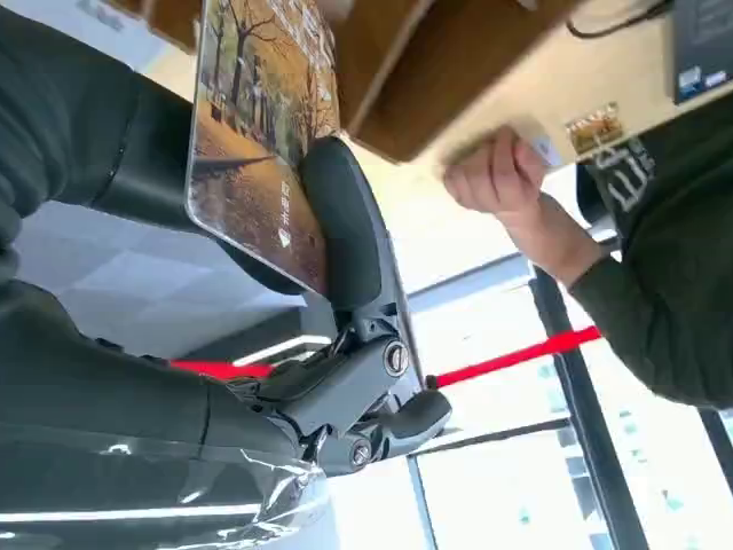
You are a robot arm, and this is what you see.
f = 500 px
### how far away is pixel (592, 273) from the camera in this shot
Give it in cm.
68.6 centimeters

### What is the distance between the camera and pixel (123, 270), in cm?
231.3 centimeters

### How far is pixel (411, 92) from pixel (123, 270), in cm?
237.5 centimeters

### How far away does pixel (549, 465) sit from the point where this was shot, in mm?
3028 millimeters

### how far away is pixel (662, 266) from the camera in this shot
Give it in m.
0.668 meters

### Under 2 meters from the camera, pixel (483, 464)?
no

